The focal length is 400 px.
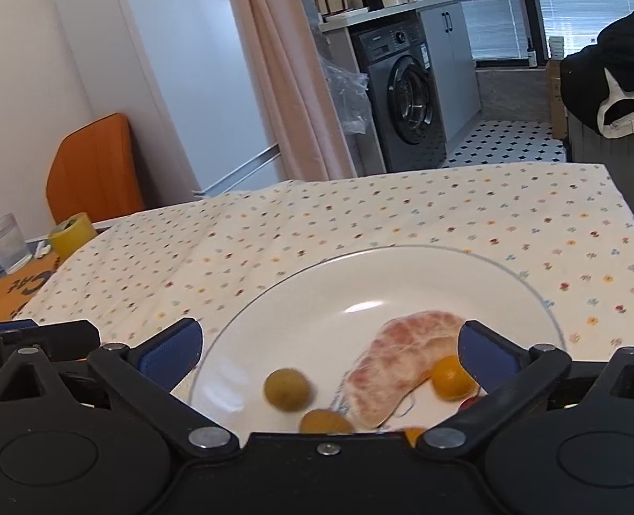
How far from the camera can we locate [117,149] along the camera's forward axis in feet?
3.40

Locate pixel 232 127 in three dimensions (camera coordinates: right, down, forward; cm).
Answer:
(-24.8, -37.5, 110.9)

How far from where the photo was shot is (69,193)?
3.828 ft

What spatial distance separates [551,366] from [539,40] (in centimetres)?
267.8

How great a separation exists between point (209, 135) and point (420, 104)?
1.17 m

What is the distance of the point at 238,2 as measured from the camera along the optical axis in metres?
1.00

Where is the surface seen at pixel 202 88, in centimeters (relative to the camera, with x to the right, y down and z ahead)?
(-32.2, -46.1, 100.6)

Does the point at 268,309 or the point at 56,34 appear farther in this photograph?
the point at 56,34

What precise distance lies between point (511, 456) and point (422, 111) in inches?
78.58

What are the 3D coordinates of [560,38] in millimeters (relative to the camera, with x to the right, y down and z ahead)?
(1486, -1310, 1832)

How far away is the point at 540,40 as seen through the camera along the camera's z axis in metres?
1.95

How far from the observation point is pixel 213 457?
0.177ft

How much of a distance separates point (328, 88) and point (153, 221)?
0.89m

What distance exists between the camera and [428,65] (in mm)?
1816

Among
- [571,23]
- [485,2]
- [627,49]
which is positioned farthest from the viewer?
[485,2]

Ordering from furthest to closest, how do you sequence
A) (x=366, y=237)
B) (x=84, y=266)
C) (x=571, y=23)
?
(x=571, y=23) → (x=84, y=266) → (x=366, y=237)

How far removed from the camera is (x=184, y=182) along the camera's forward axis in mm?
1079

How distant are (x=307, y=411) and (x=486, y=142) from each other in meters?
2.32

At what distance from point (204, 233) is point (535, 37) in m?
2.50

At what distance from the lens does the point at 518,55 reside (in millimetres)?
2129

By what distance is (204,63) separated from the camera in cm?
99.1

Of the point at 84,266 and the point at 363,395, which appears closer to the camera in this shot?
the point at 363,395

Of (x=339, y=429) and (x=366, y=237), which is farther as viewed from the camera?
(x=366, y=237)
